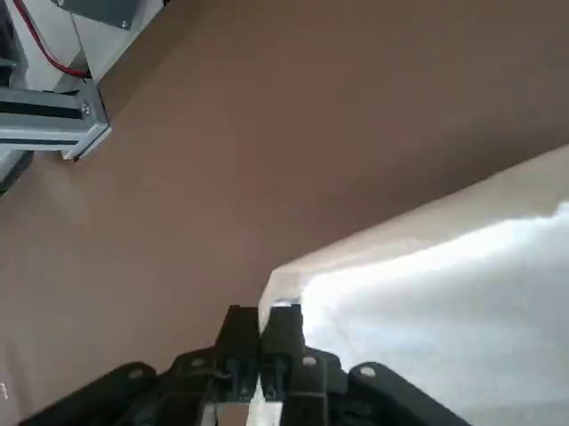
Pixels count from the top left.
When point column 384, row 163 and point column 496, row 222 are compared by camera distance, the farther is point column 384, row 163.
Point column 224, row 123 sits 228 millimetres from the camera.
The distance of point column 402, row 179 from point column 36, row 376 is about 575 millimetres.
